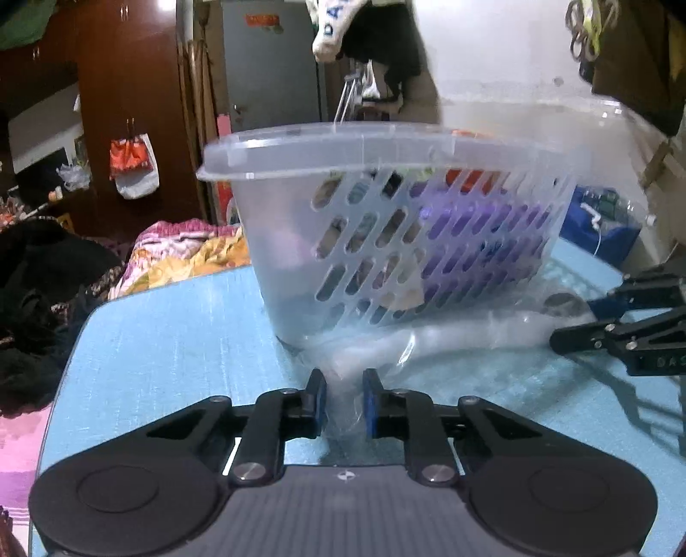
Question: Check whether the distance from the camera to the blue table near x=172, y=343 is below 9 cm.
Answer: no

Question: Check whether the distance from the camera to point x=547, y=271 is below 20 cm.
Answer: no

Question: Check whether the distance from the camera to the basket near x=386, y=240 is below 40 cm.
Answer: yes

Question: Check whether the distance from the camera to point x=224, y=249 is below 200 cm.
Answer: yes

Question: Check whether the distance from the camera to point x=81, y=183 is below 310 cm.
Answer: yes

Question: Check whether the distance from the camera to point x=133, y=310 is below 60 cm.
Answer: yes

